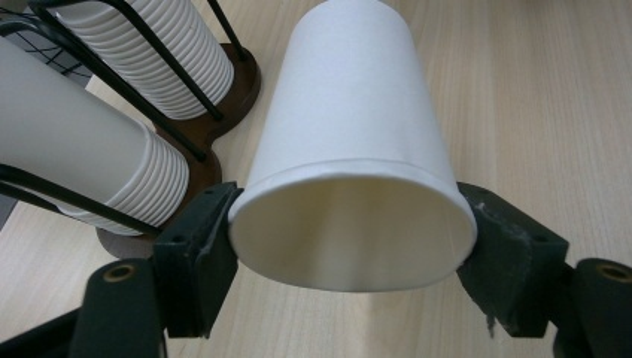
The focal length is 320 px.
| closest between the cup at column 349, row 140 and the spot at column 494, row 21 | cup at column 349, row 140 |
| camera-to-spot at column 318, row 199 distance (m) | 0.066 |
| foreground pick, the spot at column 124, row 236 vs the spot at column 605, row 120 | spot at column 605, row 120 |
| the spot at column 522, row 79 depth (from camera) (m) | 0.218 |
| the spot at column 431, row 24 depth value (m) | 0.263 |
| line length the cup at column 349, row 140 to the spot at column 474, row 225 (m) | 0.034 |
